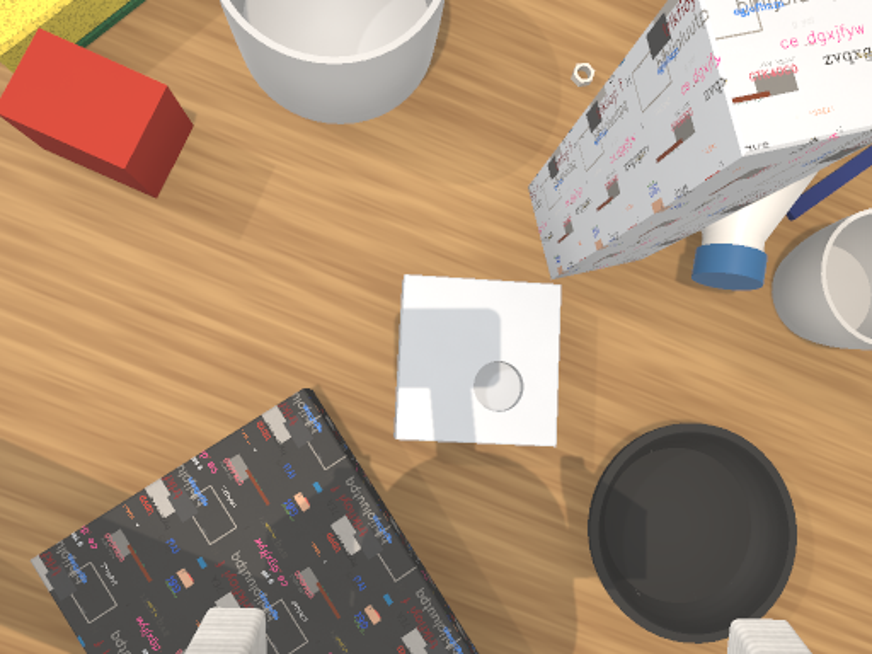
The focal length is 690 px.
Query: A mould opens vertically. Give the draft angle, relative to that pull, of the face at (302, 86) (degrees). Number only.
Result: 1
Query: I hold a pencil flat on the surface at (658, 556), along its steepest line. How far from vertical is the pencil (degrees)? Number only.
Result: 90
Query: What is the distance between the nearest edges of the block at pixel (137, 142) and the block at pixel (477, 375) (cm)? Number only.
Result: 12.0
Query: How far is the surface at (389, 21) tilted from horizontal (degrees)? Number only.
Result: 0
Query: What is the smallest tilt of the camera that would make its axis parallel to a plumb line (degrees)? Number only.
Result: 8
